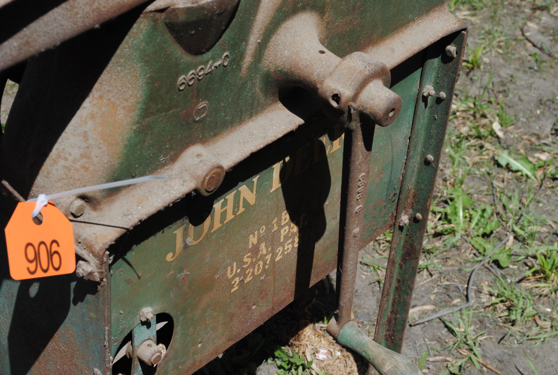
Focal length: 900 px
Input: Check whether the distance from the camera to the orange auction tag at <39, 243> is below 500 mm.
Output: no
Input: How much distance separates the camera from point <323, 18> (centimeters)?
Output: about 96 cm
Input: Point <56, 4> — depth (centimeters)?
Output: about 73 cm
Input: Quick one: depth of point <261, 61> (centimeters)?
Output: about 92 cm
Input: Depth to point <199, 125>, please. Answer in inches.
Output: about 35 in
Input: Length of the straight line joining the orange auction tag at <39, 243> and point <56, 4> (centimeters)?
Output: about 22 cm
